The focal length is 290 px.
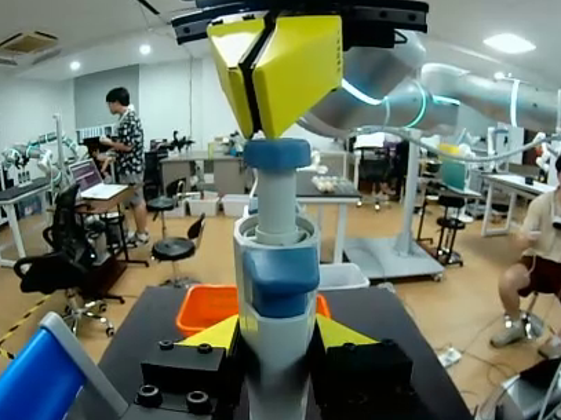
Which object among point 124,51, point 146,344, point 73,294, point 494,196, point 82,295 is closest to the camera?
point 146,344

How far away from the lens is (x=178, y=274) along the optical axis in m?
2.320

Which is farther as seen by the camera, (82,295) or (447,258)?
(447,258)

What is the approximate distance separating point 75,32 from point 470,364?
502.0 centimetres

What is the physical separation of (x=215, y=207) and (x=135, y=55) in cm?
311.7

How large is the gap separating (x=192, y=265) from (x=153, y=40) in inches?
128.36

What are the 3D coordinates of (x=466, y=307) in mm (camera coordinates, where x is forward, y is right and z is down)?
(1782, 1394, 732)

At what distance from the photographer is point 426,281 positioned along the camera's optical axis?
7.169ft

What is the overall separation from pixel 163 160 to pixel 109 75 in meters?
2.982

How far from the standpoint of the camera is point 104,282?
2017 millimetres

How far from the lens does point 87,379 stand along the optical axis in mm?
209

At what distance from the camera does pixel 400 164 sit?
426.5 centimetres

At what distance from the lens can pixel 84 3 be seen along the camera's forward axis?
6.205ft

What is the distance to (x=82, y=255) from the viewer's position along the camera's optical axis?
1.396 meters

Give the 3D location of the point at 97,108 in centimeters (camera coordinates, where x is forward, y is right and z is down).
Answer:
(490.8, -376.4, -210.4)

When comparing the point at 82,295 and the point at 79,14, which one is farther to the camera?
the point at 79,14

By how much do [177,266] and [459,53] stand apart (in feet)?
15.832

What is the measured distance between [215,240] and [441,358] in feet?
7.898

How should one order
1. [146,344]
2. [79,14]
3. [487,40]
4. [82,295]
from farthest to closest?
[487,40] → [79,14] → [82,295] → [146,344]

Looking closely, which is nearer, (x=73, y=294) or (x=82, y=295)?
(x=73, y=294)

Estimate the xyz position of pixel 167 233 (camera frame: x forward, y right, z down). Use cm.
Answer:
(316.6, -128.8, 27.0)

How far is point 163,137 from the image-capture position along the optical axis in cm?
513.1

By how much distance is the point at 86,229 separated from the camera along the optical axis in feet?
7.735
